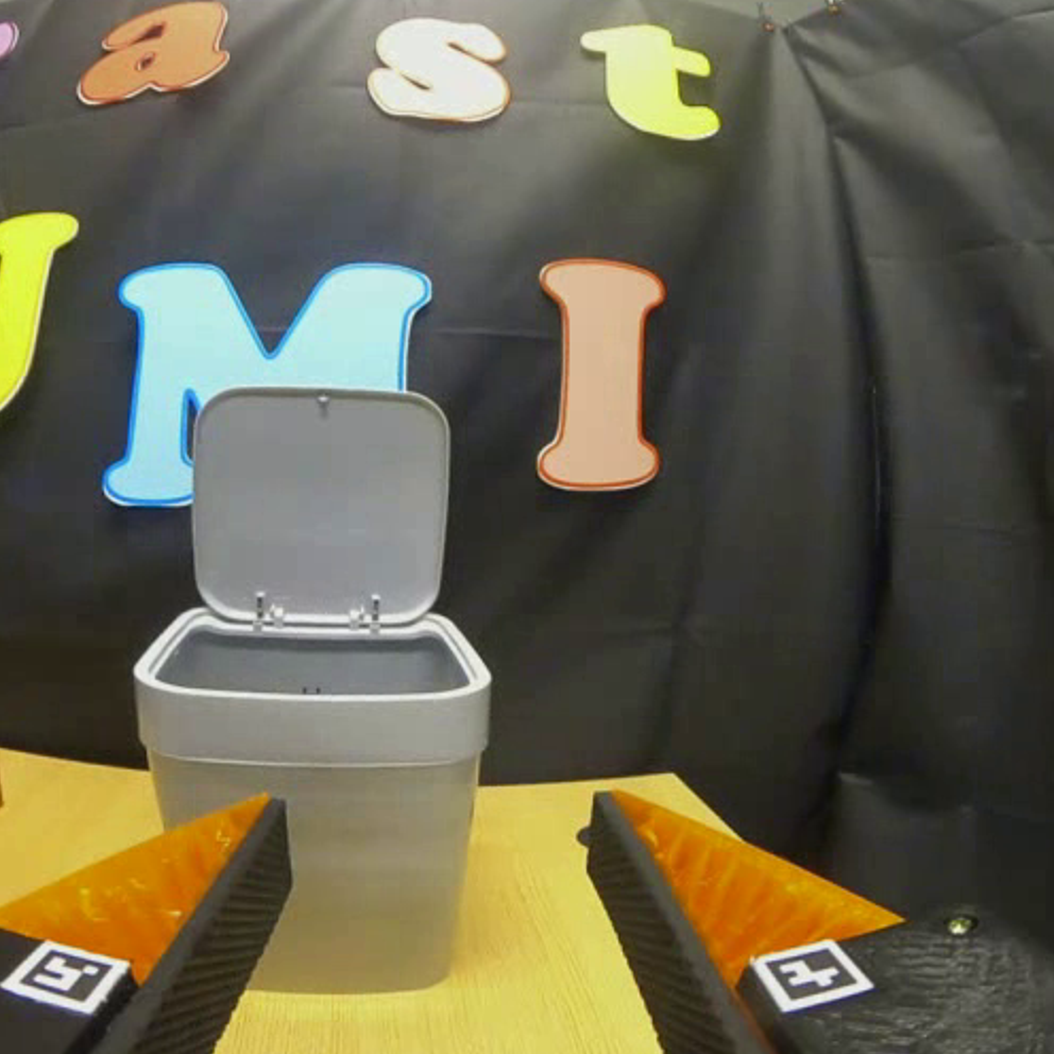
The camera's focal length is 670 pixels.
<question>Tell me which way the white bin at pixel x=239, y=672 should move sideways to be centred in the frame.</question>
<answer>right</answer>
<question>Is the lid at pixel x=324, y=460 too wide to grasp if the fingers open to 30 centimeters?</question>
<answer>no</answer>
<question>The white bin at pixel x=239, y=672 won't move. To reach it, does the lid at pixel x=324, y=460 go up or down in the image?</question>
<answer>down</answer>
<question>Say right or left: which way should the lid at pixel x=324, y=460 move to be centred horizontally in this photo?</question>
<answer>right</answer>
